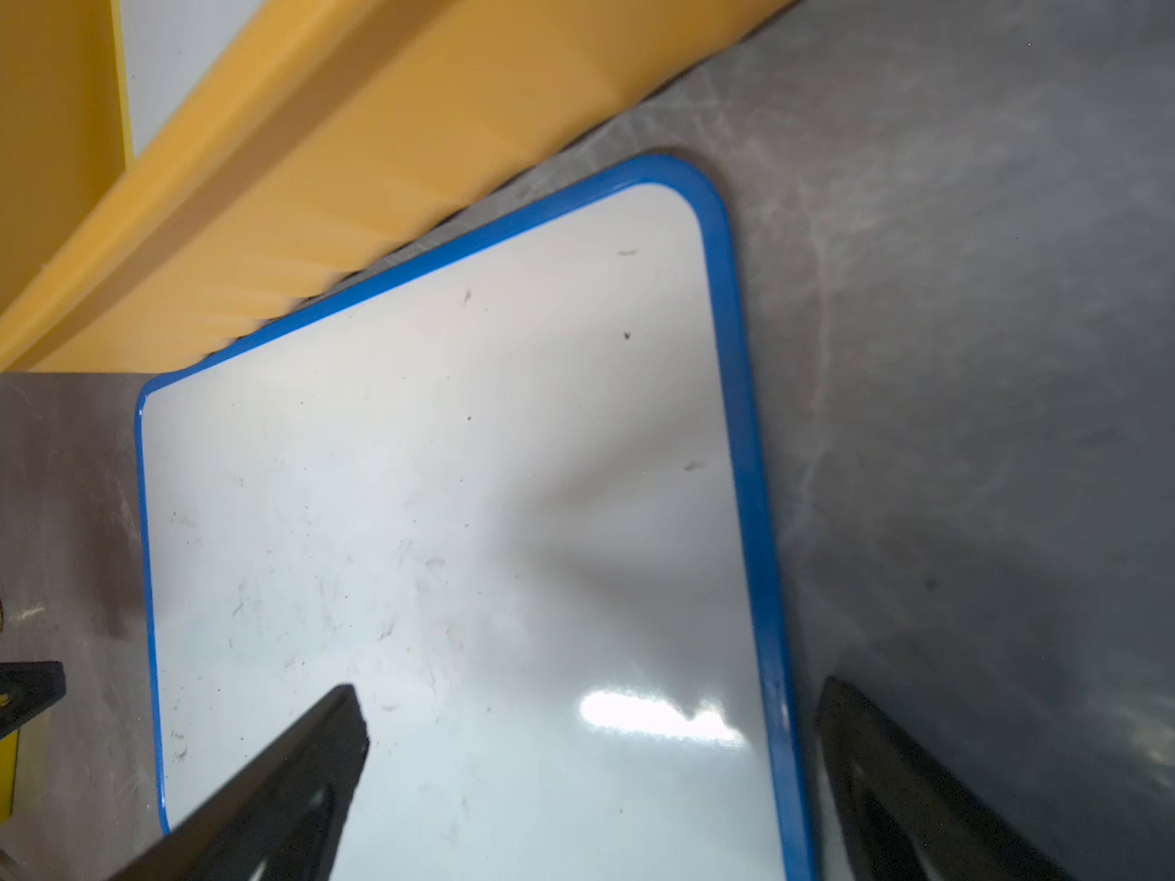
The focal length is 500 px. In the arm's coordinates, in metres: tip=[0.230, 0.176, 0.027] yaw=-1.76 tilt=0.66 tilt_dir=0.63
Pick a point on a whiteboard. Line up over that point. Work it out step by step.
Whiteboard: at (453, 482)
Going straight down, the gripper lands at: (647, 664)
Error right in the picture ~ -0.061 m
Error up in the picture ~ 0.035 m
Picture right, in the arm's axes = (cos(yaw), sin(yaw)) = (cos(-1.76), sin(-1.76)) = (-0.188, -0.982)
Picture up, in the arm's axes = (-sin(yaw), cos(yaw)) = (0.982, -0.188)
Move = error right * picture right + error up * picture up = -0.061 * (-0.188, -0.982) + 0.035 * (0.982, -0.188) = (0.046, 0.053) m
New position = tip + move = (0.230, 0.176) + (0.046, 0.053) = (0.276, 0.229) m
Distance to move = sqrt(0.046**2 + 0.053**2) = 0.070 m
Lined up before moving (within 0.02 m)? 0.070 >= 0.02, so no
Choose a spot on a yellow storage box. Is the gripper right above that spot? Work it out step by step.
Yellow storage box: at (365, 112)
Going straight down, the gripper lands at: (647, 664)
Error right in the picture ~ -0.027 m
Error up in the picture ~ 0.099 m
Picture right, in the arm's axes = (cos(yaw), sin(yaw)) = (cos(-1.76), sin(-1.76)) = (-0.188, -0.982)
Picture up, in the arm's axes = (-sin(yaw), cos(yaw)) = (0.982, -0.188)
Move = error right * picture right + error up * picture up = -0.027 * (-0.188, -0.982) + 0.099 * (0.982, -0.188) = (0.102, 0.008) m
New position = tip + move = (0.230, 0.176) + (0.102, 0.008) = (0.332, 0.184) m
Distance to move = sqrt(0.102**2 + 0.008**2) = 0.102 m
Lined up (within 0.02 m)? 0.102 >= 0.02, so no
